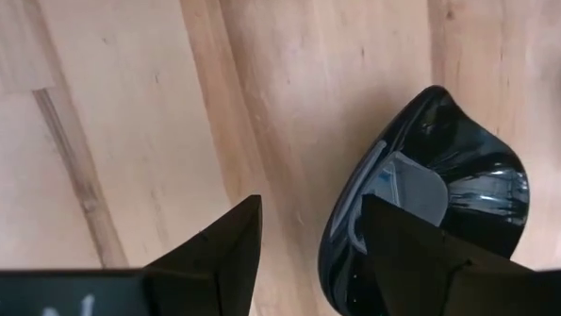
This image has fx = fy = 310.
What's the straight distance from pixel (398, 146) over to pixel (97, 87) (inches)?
4.2 in
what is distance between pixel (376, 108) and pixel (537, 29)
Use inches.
3.2 in
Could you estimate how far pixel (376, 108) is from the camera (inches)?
4.9 in
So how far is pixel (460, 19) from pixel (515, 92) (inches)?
1.7 in
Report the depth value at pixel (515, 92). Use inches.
5.3 in
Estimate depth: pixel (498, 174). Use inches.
4.6 in
